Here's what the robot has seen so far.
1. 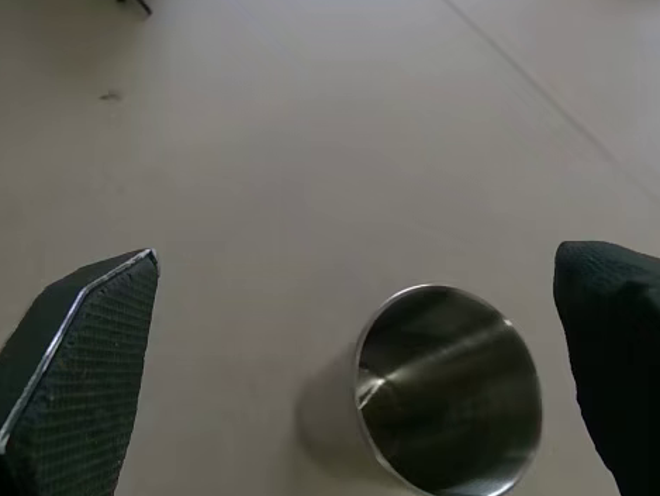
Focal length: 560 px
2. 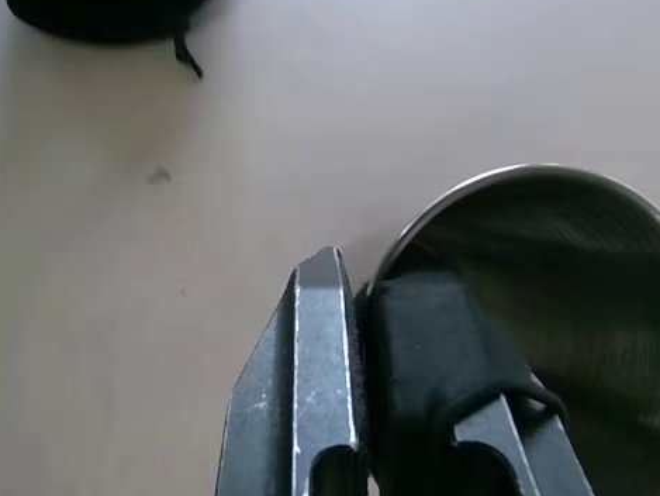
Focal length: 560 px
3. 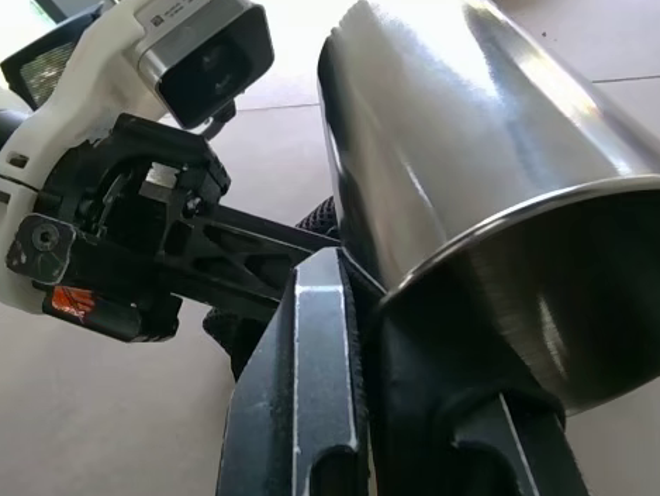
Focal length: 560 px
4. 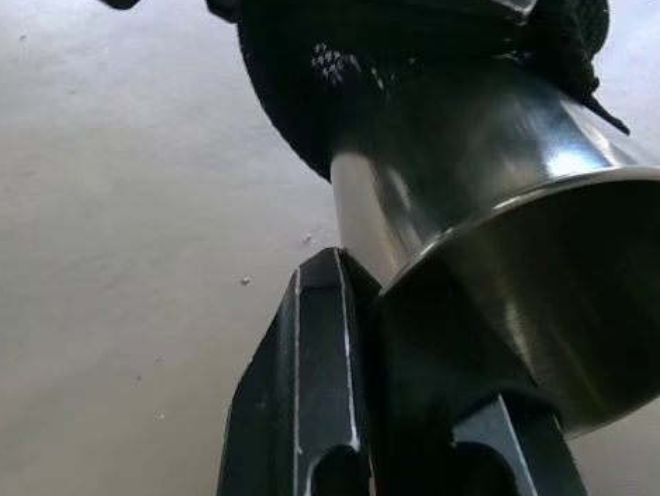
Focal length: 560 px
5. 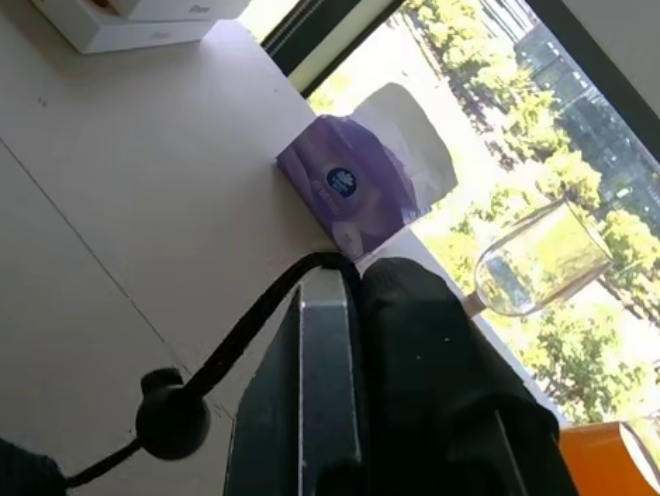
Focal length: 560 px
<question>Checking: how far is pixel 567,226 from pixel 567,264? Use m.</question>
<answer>0.029 m or so.</answer>
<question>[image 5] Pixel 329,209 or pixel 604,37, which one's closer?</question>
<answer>I'd say pixel 329,209.</answer>
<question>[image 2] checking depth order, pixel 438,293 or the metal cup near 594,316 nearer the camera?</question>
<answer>That would be pixel 438,293.</answer>
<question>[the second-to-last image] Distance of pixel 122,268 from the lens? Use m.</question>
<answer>I'd estimate 0.158 m.</answer>
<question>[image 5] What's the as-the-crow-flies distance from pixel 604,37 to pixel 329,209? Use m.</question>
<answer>Best guess: 0.431 m.</answer>
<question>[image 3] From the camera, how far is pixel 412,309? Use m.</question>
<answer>It's 0.070 m away.</answer>
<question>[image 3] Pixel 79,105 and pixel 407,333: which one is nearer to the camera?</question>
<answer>It looks like pixel 407,333 is nearer.</answer>
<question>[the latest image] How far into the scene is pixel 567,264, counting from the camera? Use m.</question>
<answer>Roughly 0.427 m.</answer>
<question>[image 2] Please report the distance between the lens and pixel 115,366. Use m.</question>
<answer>Around 0.182 m.</answer>
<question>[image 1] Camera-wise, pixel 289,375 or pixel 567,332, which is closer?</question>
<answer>That would be pixel 567,332.</answer>
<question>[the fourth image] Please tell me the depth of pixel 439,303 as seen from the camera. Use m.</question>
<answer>Pixel 439,303 sits about 0.070 m away.</answer>
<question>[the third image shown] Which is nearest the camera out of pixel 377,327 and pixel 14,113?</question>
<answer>Pixel 377,327, it seems.</answer>
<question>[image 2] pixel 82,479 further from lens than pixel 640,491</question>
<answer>Yes.</answer>
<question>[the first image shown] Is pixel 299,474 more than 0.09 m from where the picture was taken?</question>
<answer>Yes.</answer>
